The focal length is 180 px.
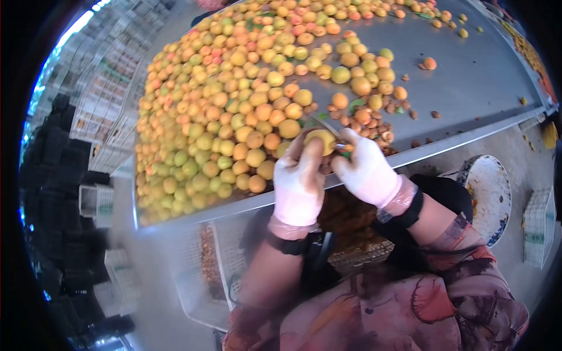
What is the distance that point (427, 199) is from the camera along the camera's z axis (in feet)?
0.718

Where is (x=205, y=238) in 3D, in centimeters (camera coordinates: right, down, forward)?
(-47.7, 30.9, 86.0)

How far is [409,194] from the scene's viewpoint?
21.7 centimetres

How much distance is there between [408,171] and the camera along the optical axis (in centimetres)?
66.5

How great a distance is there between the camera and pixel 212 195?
407 millimetres

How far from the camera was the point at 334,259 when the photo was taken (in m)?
0.612

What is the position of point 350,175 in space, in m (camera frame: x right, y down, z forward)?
(0.075, -0.008, 0.231)

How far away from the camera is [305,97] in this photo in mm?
395

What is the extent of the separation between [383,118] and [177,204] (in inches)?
22.04

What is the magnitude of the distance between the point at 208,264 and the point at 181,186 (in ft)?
1.893

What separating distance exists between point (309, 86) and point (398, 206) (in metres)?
0.403

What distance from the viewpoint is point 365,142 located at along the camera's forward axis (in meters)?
0.228

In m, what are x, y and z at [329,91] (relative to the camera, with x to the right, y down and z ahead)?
(0.102, -0.257, 0.463)

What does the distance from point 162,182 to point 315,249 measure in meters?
0.420

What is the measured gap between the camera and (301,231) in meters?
0.253

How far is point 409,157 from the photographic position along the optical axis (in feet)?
0.972
